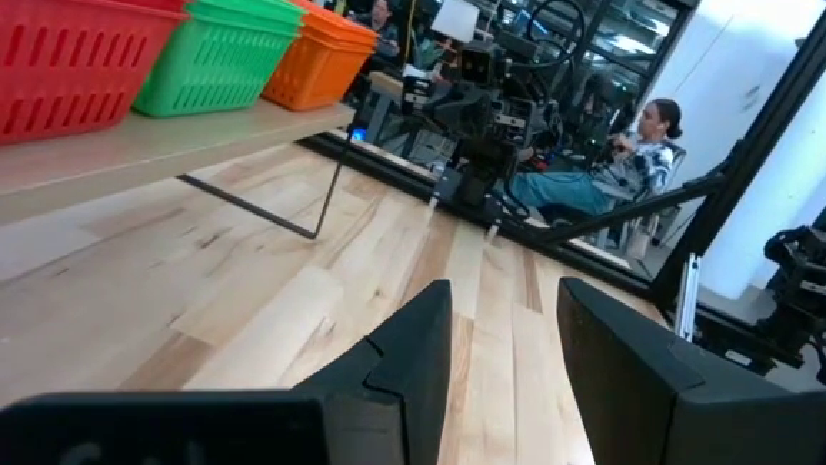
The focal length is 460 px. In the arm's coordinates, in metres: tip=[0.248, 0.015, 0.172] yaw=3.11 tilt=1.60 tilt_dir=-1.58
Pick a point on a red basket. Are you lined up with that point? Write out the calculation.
Red basket: at (80, 43)
Spot straight below the gripper: below the image
Error right in the image ≈ -0.162 m
Error up in the image ≈ 0.079 m
Image right, in the arm's axes = (cos(yaw), sin(yaw)) = (cos(3.11), sin(3.11)) = (-1.000, 0.032)
Image up, in the arm's axes = (-sin(yaw), cos(yaw)) = (-0.032, -1.000)
Move = error right * image right + error up * image up = -0.162 * (-1.000, 0.032) + 0.079 * (-0.032, -1.000) = (0.159, -0.084) m
New position = tip + move = (0.248, 0.015) + (0.159, -0.084) = (0.407, -0.069) m
Length of the move = sqrt(0.159^2 + (-0.084)^2) = 0.180 m
Lined up (within 0.02 m)? 0.180 >= 0.02, so no
